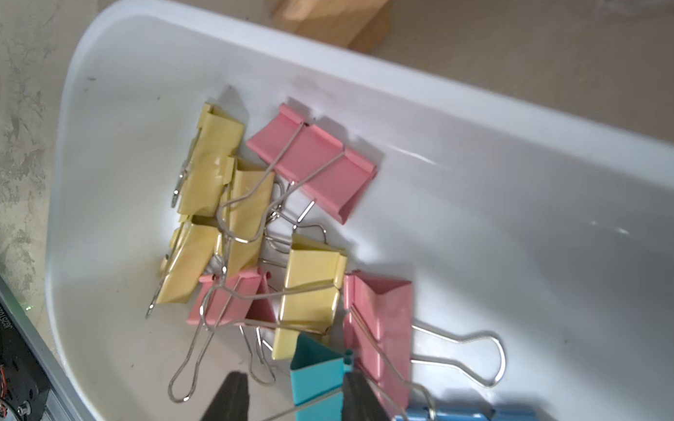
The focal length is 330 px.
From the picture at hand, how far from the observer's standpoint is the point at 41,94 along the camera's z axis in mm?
240

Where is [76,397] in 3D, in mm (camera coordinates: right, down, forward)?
(-234, 158, 266)

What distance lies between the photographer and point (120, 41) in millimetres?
117

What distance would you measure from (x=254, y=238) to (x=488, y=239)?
98 millimetres

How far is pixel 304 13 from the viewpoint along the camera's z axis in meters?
0.086

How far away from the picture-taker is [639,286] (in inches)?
4.61

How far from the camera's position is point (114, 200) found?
148 mm

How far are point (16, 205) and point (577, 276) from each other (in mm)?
420

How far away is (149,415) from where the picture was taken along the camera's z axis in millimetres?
142

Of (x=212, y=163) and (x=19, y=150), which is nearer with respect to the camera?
(x=212, y=163)

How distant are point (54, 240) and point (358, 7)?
15.5 cm

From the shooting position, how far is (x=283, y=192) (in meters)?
0.158

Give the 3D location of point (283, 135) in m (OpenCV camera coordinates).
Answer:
(-0.025, -0.031, 0.143)

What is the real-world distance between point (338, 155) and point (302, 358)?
81 millimetres

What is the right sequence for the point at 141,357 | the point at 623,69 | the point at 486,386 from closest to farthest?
the point at 623,69, the point at 486,386, the point at 141,357

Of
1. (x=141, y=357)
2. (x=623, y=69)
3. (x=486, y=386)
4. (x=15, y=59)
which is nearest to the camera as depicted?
(x=623, y=69)

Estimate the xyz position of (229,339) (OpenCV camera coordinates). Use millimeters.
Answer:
(-61, 68, 178)

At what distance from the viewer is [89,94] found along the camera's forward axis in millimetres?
121

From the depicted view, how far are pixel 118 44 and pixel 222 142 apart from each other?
2.24 inches

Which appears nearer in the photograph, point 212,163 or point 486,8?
point 486,8

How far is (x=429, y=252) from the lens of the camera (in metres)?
0.139

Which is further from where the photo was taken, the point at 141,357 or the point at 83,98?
the point at 141,357

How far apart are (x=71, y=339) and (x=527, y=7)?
0.751 feet
